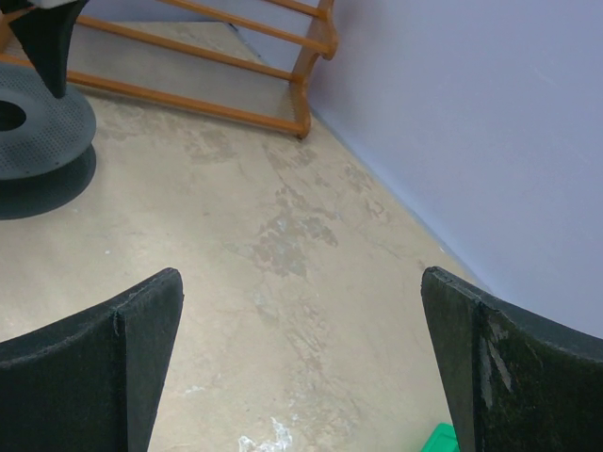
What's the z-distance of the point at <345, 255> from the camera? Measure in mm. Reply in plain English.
The point at <345, 255> sits 604 mm from the camera.
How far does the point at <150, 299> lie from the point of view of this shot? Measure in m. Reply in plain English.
Along the camera's viewing axis, the point at <150, 299> is 0.118 m out.
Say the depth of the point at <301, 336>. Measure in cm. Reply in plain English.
The distance from the camera to the point at <301, 336> is 49.4 cm.
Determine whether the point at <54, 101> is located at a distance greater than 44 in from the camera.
no
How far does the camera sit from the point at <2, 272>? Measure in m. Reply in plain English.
The camera sees the point at <2, 272> at a depth of 0.418 m.
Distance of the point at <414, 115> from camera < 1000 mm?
yes
